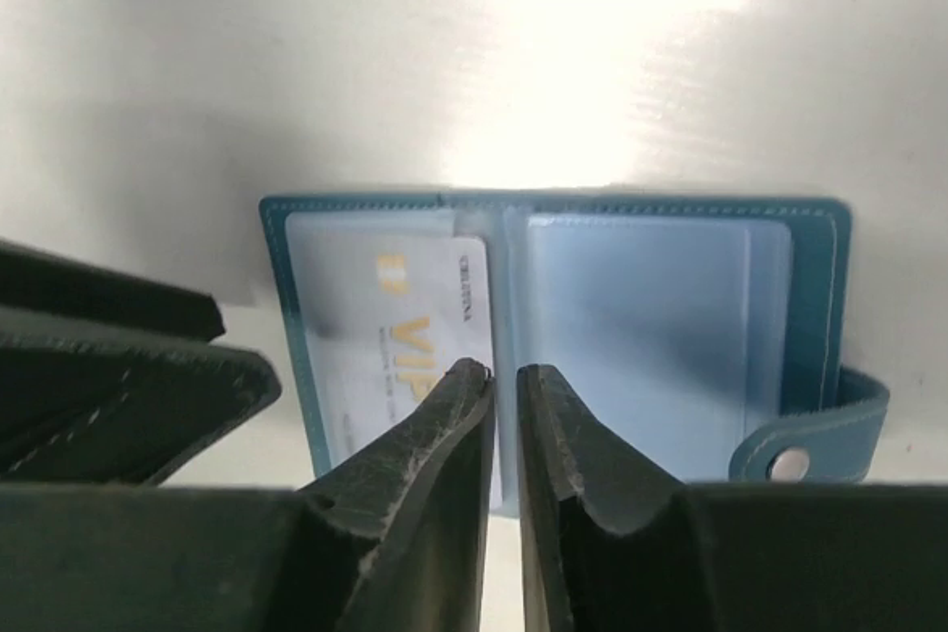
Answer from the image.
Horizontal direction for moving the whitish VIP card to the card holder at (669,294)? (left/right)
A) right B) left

A

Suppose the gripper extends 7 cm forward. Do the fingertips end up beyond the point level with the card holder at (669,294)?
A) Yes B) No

A

